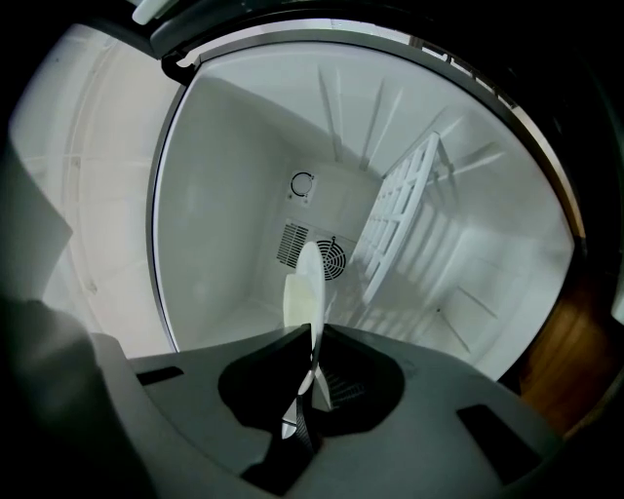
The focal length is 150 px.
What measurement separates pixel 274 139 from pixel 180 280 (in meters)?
0.224

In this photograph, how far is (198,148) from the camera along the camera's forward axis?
102 millimetres

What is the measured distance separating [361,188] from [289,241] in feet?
0.526

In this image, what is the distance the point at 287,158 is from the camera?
0.758 feet

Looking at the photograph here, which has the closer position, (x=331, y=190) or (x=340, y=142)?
(x=340, y=142)

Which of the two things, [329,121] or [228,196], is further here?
[228,196]

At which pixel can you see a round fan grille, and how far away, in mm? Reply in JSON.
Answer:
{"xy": [331, 257], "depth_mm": 260}

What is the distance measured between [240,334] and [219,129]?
0.317 meters

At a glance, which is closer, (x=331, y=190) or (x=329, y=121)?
(x=329, y=121)

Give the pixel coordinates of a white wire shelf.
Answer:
(403, 210)

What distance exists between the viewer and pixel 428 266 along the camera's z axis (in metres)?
0.230

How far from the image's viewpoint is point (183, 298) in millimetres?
149

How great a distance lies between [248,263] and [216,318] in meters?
0.116

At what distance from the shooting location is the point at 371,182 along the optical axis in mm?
224

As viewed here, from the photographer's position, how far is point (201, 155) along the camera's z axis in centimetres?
10.8

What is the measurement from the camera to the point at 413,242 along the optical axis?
0.751 ft

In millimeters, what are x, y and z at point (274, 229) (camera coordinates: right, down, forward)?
(-76, -39, 280)

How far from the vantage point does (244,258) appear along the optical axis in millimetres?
252

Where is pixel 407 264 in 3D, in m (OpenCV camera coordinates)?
(0.169, 0.027, 0.240)
